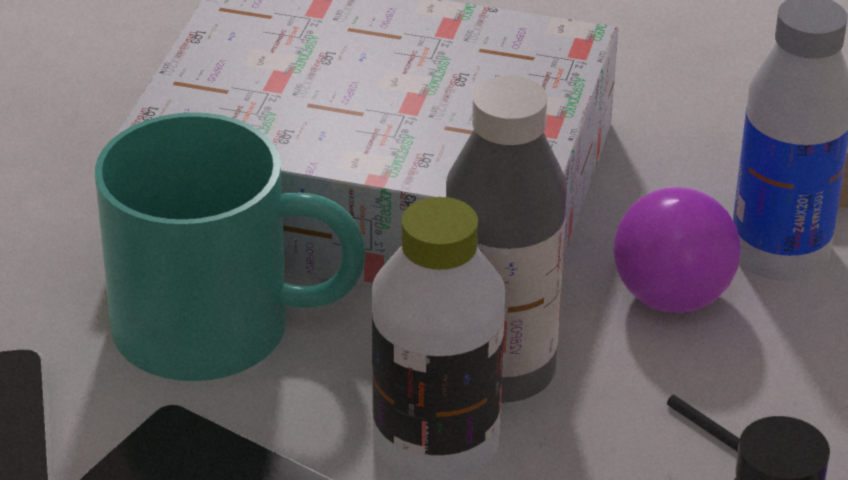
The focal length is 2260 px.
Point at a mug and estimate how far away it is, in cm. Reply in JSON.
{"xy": [207, 266], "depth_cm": 95.1}
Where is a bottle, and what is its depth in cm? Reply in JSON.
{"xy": [517, 222], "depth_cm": 91.9}
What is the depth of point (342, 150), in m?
1.02
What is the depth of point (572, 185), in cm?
104.2
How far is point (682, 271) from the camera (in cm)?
99.2
